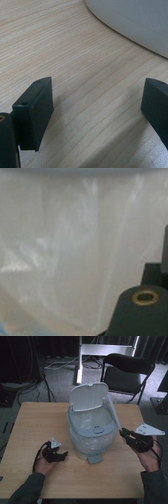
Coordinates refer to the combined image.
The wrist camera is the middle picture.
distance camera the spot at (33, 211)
13cm
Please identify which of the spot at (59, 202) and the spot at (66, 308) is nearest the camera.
The spot at (59, 202)
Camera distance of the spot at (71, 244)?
13cm
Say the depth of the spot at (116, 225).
12cm
